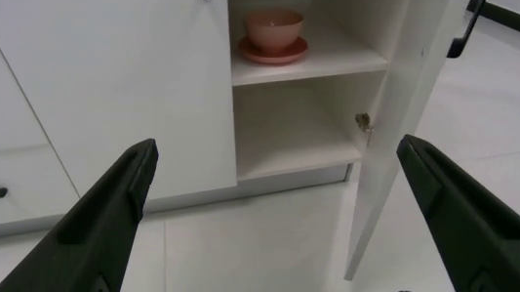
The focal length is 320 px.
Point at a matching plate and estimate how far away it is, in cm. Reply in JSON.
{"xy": [273, 54], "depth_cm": 71.5}
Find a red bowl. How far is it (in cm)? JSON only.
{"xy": [273, 28], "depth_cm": 68.7}
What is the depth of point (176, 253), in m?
0.804
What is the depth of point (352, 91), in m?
0.886
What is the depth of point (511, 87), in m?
1.429
